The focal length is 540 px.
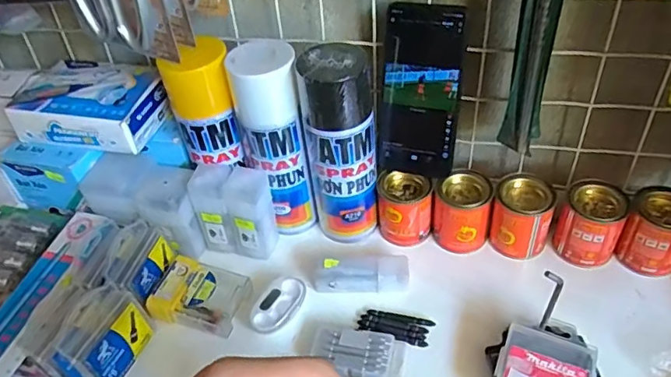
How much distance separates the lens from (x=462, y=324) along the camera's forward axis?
18.96 inches

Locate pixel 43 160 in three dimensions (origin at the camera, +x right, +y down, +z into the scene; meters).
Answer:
(-0.302, -0.029, 0.557)

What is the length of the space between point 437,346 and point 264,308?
0.16m

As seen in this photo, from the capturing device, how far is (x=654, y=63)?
1.544 ft

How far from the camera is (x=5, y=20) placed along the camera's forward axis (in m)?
0.54

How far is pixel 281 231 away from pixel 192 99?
0.569 feet

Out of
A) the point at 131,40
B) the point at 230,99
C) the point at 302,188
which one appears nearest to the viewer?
the point at 131,40

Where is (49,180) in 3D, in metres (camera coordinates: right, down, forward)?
(-0.299, -0.009, 0.562)

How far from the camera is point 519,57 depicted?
442mm

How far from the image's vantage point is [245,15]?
55.3cm

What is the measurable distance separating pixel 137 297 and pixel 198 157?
0.15 metres

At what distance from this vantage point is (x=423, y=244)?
0.56m

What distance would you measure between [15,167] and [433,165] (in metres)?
0.43

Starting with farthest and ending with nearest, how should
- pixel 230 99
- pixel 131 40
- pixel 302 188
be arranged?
pixel 302 188 > pixel 230 99 > pixel 131 40

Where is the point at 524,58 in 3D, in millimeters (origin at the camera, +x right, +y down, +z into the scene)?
(154, -106, 439)

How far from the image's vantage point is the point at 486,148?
1.922ft

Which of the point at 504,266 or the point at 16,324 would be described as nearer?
the point at 16,324

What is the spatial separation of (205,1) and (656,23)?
400 millimetres

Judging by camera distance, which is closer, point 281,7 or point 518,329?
point 518,329

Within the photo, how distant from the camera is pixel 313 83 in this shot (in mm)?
445

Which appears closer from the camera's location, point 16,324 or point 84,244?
point 16,324

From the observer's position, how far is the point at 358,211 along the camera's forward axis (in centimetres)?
54.8

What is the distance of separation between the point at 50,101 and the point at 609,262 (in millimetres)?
582
